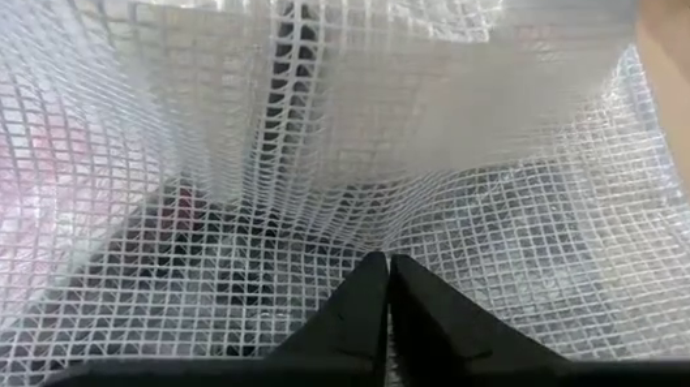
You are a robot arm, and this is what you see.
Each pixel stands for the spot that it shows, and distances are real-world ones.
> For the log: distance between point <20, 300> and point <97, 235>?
2.5 centimetres.
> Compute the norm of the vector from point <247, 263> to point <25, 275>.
5.9 centimetres.
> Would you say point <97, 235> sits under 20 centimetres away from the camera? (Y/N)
Y.
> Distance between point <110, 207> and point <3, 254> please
3.0 centimetres.
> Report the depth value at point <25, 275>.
11.5 centimetres.
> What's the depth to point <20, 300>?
11.3 centimetres.
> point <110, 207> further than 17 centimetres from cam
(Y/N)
N.
